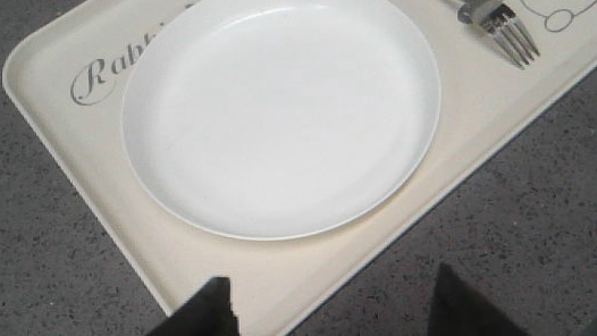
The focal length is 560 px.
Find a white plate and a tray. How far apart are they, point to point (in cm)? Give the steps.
White plate: pixel (282, 109), depth ≈ 33.7 cm
Tray: pixel (64, 75), depth ≈ 36.8 cm
Gap in the image plane ≈ 14.8 cm
Depth gap = 36.8 - 33.7 = 3.1 cm
Distance = √(gap in the image plane² + depth gap²) = √(14.8² + 3.1²) = 15.1 cm
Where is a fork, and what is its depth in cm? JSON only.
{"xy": [482, 10], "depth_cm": 34.8}
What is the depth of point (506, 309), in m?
0.27
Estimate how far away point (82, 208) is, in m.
0.32
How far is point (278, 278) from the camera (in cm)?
29.0
